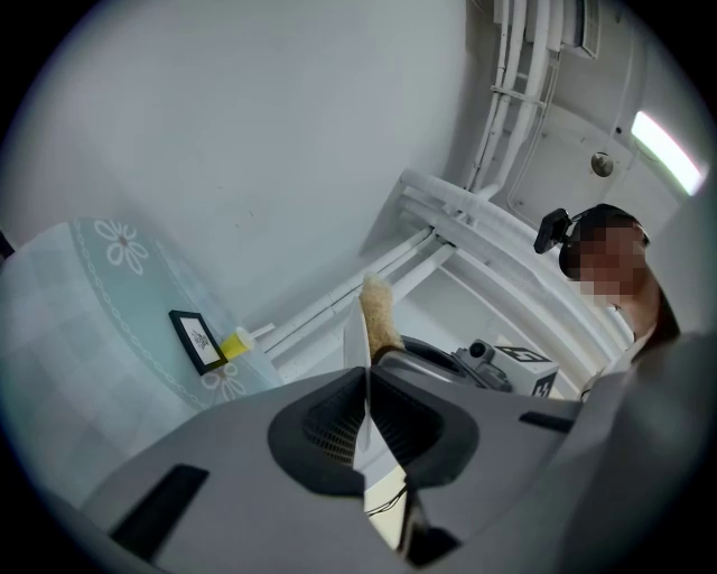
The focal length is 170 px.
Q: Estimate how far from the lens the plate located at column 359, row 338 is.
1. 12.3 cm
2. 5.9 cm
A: 1
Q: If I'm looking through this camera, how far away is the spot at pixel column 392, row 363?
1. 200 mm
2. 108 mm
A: 2
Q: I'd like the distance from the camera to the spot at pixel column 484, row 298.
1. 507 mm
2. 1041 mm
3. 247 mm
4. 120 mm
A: 2
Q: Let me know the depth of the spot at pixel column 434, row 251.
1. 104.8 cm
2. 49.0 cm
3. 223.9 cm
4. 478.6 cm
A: 1
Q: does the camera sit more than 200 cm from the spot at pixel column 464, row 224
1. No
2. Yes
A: 1
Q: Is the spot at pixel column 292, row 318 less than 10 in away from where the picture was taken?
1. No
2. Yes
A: 1
